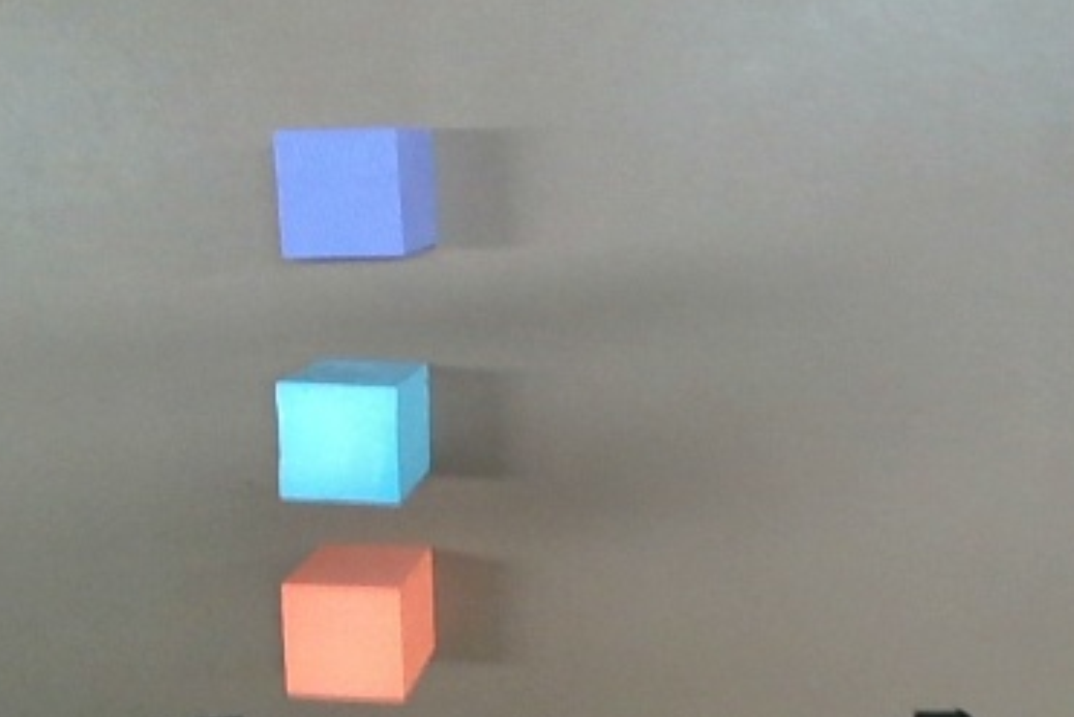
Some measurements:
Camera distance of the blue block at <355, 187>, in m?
About 0.521 m.
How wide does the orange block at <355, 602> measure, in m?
About 0.079 m.
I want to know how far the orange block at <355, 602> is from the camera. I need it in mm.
About 565 mm.
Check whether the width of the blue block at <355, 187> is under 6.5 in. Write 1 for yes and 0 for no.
1
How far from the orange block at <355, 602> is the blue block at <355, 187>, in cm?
About 20.9 cm.
